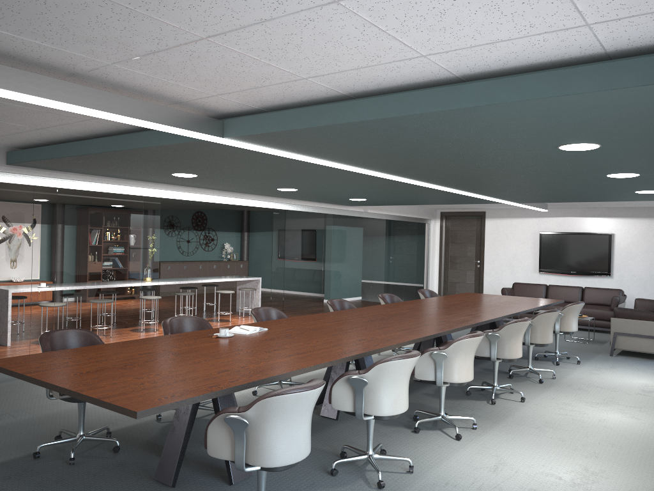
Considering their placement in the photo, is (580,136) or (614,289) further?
(614,289)

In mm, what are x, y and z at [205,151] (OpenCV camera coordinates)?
(-880, -680, 4118)

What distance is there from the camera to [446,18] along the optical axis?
1.97 metres

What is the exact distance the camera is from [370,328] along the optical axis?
4.64 metres

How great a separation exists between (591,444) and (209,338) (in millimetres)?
2830

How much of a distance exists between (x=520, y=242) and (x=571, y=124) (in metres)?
9.12

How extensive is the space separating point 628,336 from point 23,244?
7.25 metres

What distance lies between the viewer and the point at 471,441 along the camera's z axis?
4070mm

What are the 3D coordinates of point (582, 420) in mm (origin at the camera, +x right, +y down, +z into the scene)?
(2090, 1433, 4629)

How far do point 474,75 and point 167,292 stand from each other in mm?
11976

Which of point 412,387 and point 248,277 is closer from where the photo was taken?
point 412,387

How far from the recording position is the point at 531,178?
518 cm

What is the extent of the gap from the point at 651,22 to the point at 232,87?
1900 mm

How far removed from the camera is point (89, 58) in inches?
99.8

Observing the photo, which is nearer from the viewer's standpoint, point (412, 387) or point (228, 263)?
point (412, 387)

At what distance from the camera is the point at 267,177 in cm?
568

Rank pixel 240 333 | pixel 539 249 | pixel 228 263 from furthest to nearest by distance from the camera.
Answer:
1. pixel 228 263
2. pixel 539 249
3. pixel 240 333

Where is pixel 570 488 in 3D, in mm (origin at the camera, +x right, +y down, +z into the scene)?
(1426, 1422, 3315)

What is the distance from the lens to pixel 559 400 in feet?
17.2

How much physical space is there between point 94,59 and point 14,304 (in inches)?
149

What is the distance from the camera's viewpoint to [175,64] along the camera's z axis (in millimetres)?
2592

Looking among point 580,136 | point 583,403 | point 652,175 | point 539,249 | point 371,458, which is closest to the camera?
point 580,136

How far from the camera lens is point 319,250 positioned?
30.7ft
